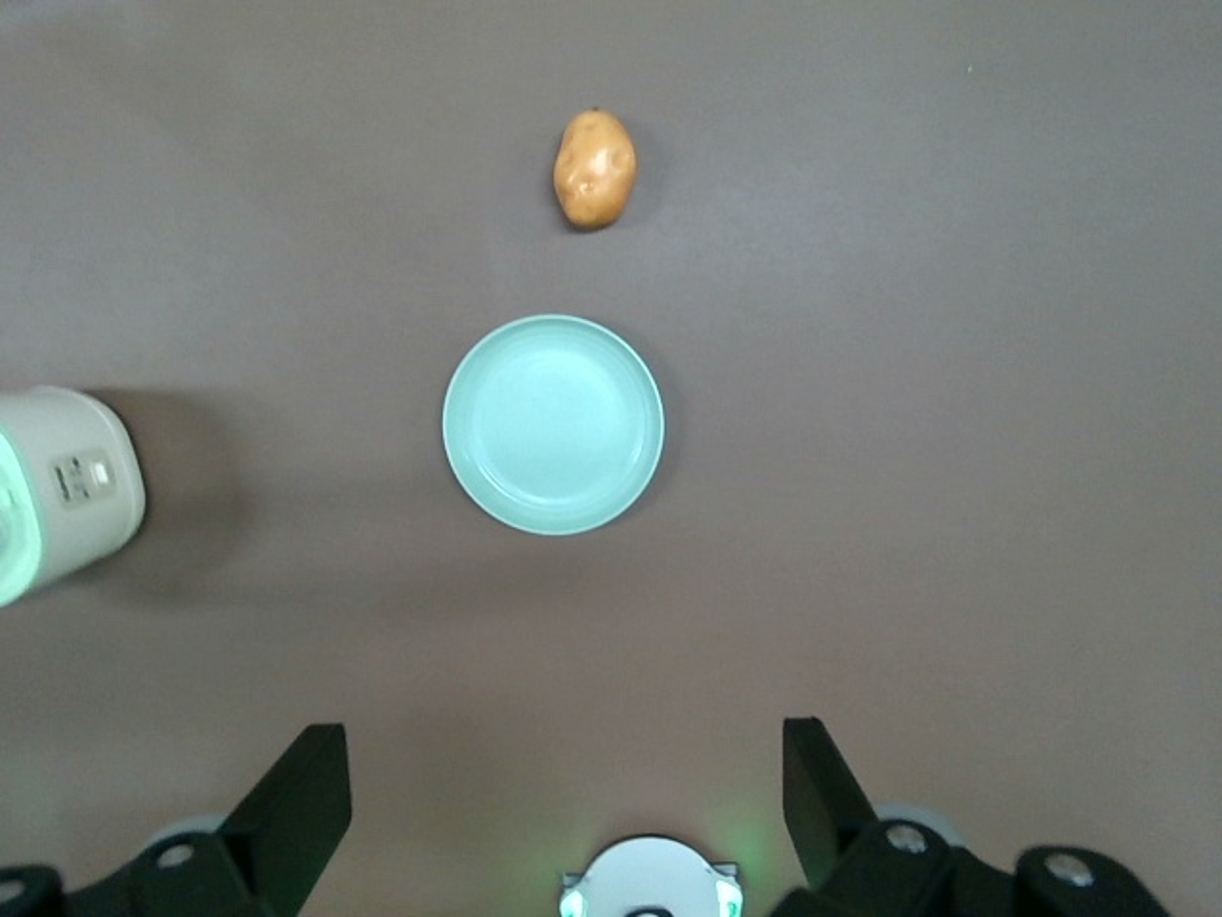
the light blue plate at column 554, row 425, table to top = 0.022 metres
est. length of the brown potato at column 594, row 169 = 0.093 metres
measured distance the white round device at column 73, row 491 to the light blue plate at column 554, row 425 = 0.394 metres
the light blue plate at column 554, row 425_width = 0.194 metres
